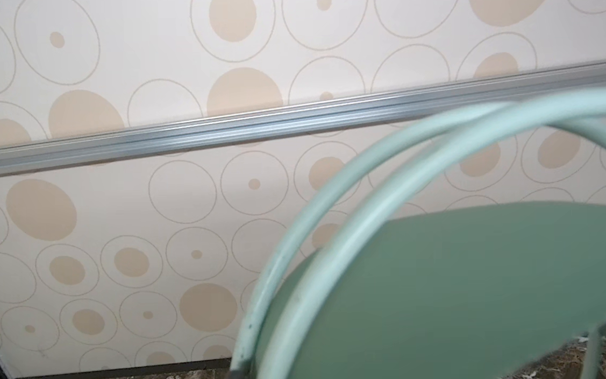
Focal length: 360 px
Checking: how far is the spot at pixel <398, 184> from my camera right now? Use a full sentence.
The camera's distance to the spot at pixel <398, 184> comes out to 0.074 metres.
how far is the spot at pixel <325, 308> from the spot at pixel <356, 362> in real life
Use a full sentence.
A string stretched from the spot at pixel <356, 362> to the spot at pixel <325, 308> would measure 0.013 metres.
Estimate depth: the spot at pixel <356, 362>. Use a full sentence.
The distance from the camera to the spot at pixel <356, 362> is 0.068 metres.
